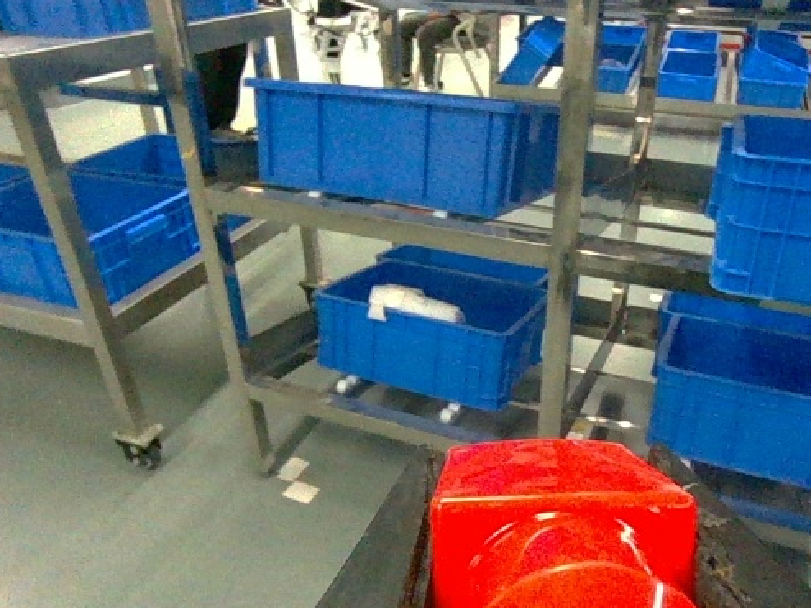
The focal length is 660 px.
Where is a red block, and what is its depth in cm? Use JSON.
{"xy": [568, 571], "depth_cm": 6.9}
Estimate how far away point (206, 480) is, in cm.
148.5
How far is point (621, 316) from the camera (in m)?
1.790
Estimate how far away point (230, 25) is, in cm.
151.2
